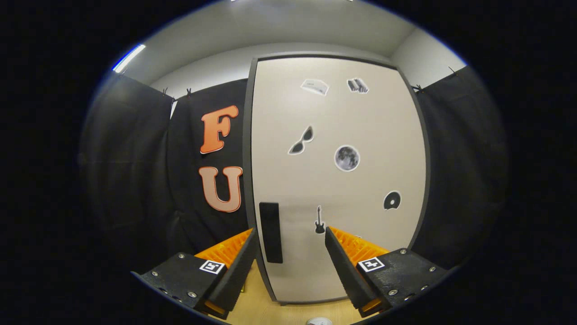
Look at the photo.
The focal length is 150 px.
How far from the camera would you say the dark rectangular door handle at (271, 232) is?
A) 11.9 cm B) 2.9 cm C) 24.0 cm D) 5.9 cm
C
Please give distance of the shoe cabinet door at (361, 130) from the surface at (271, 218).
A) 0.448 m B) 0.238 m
B
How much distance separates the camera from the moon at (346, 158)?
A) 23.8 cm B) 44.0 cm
A
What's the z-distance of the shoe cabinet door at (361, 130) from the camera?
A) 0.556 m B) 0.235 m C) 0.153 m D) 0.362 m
B
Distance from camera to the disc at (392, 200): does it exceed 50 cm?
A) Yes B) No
B
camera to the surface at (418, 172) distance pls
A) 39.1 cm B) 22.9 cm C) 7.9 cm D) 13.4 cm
B
